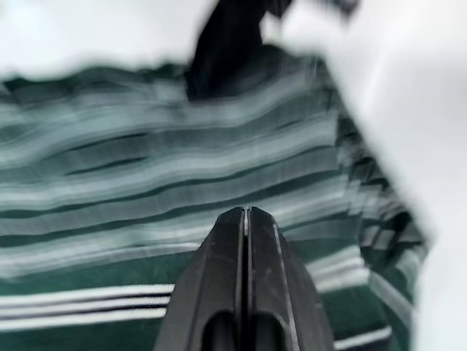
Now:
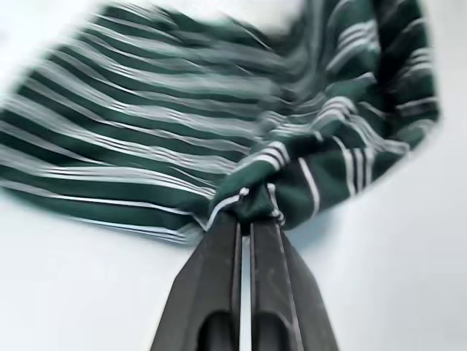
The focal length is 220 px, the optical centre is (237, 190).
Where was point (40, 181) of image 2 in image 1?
out of view
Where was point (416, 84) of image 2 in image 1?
moved
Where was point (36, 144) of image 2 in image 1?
out of view
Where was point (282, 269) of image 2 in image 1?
on the gripper
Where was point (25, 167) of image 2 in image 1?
out of view
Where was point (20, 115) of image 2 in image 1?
out of view
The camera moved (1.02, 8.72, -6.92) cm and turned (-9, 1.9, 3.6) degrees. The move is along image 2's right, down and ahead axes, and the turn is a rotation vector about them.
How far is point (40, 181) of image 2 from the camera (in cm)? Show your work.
Match in image 1: out of view, so can't triangulate
Depth by eye ≈ 15.7 cm
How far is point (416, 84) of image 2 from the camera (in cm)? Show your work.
Match in image 1: it moved, so can't triangulate
Depth by eye ≈ 10.4 cm
